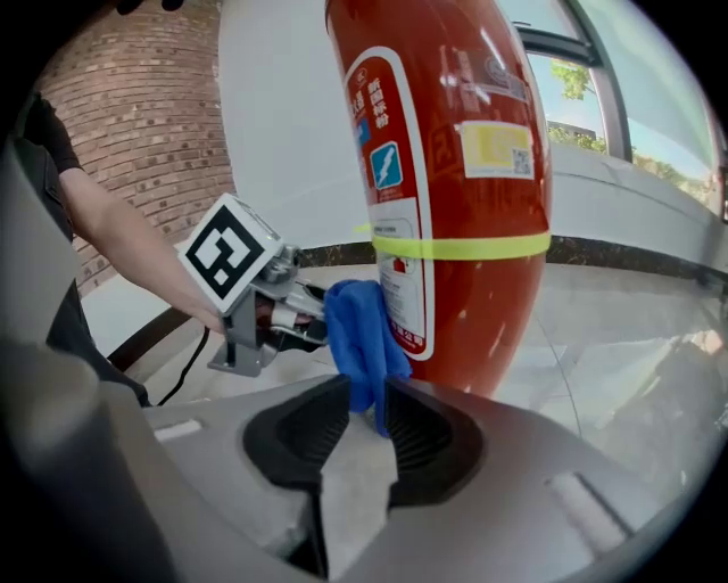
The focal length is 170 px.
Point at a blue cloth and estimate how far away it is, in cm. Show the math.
Position in the image: (355, 346)
Opposite edges: (336, 367), (399, 347)
Size in pixels = √((399 - 336)² + (367 - 347)²) = 66 px
Real size ≈ 4.7 cm
Distance = focal length · real size / size in pixels = 170 · 4.7 / 66 = 12.1 cm
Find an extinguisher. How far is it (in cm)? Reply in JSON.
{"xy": [469, 247], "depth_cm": 6.9}
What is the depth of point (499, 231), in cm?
6.1
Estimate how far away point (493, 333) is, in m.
0.086
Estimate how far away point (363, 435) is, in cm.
16.7
